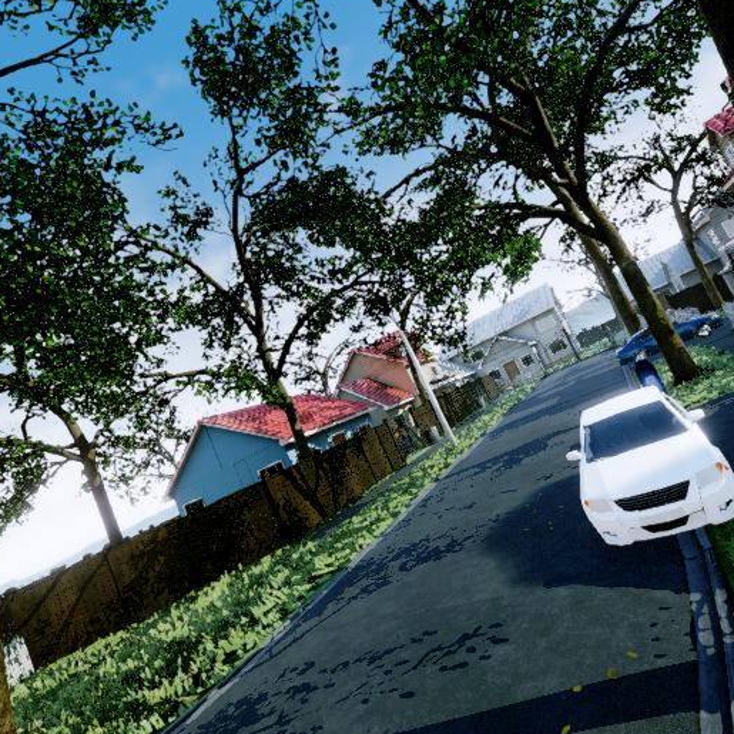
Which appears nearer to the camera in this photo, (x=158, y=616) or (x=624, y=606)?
(x=624, y=606)

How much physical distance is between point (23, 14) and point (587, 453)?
43.5ft

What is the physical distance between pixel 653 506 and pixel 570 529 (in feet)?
6.87

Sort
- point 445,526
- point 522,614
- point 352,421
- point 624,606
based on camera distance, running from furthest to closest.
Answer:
point 352,421
point 445,526
point 522,614
point 624,606

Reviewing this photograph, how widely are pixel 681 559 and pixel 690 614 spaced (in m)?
1.06

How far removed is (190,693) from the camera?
762cm

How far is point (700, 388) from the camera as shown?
1163cm

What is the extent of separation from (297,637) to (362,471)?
1355 cm

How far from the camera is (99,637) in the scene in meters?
14.0

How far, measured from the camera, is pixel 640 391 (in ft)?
24.6

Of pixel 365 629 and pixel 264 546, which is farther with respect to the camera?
pixel 264 546

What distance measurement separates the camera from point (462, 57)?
6056 millimetres

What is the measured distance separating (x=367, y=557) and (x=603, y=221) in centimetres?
1210

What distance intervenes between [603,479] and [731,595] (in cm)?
192

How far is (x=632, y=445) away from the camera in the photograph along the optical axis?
6.46 metres

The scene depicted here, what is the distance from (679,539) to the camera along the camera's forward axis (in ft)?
18.0

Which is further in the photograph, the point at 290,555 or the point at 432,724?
the point at 290,555

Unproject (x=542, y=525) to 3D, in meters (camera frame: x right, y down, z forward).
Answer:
(3.02, 2.73, 7.79)

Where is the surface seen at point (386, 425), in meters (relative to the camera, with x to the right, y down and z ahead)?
(1.11, 3.24, 25.01)

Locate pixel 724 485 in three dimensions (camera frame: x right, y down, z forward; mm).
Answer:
(4005, 1330, 5051)

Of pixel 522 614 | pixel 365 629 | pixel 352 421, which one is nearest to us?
pixel 522 614

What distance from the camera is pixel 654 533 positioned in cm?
526

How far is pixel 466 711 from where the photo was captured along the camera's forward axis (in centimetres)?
420
